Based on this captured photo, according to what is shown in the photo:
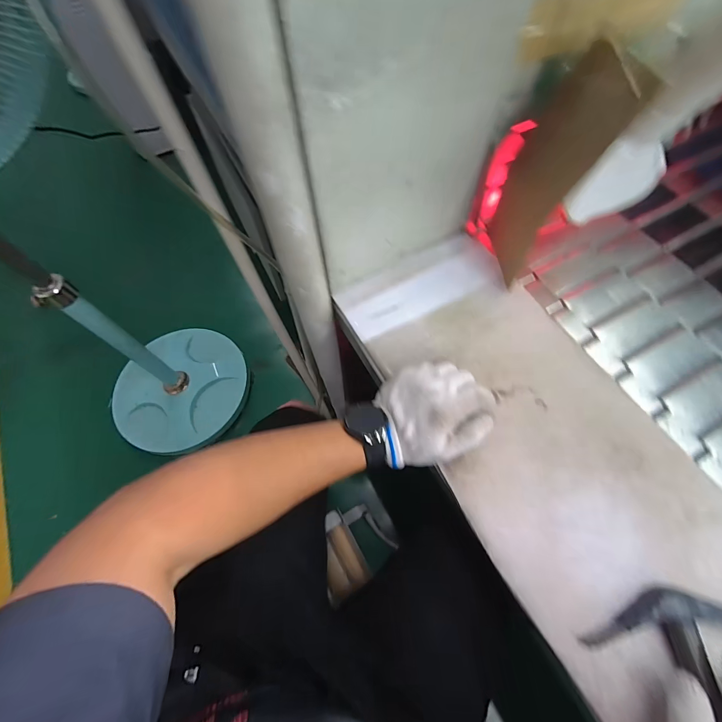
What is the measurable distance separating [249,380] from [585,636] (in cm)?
109.7

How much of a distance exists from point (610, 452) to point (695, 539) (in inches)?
4.27

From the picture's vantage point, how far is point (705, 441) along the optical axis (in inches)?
17.57

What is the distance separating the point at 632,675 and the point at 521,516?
0.479 ft

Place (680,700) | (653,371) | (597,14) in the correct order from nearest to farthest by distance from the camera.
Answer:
(680,700) < (597,14) < (653,371)

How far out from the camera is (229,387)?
4.438 ft

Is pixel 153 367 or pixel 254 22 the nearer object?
pixel 254 22

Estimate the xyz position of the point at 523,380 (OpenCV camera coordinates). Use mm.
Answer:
(203, 25, 423)

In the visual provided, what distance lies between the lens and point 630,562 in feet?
1.120

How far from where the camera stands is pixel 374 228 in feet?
1.382

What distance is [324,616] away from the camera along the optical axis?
46.0cm

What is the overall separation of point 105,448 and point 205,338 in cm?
55.7

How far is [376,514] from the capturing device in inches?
37.99

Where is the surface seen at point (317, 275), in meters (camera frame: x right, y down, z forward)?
(-0.054, -0.105, 0.415)

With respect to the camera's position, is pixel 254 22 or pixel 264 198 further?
pixel 264 198

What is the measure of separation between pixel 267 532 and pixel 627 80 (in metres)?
0.609

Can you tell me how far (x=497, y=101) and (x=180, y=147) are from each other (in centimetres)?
33.3

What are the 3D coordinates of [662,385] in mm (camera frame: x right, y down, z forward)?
(423, 35, 474)

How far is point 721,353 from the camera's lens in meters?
0.492

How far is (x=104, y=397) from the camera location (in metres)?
1.290

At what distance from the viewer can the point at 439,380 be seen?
36.5 cm

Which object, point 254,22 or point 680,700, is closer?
point 254,22

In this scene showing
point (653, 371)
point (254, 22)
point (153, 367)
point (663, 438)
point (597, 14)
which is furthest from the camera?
point (153, 367)
